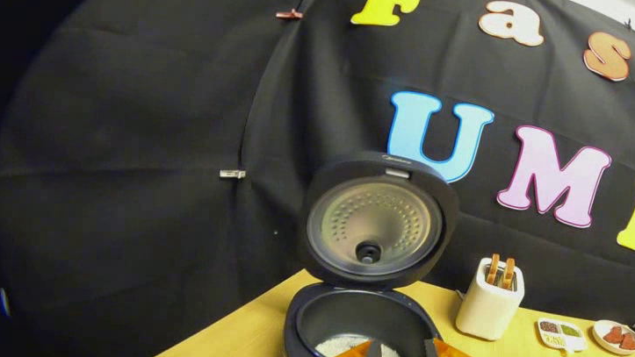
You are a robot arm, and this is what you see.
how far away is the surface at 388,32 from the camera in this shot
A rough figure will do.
It's about 0.89 metres away.
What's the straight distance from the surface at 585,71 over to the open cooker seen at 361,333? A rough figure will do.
Around 1.13 metres, point to point.
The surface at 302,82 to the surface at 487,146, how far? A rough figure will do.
Estimated: 0.71 metres.
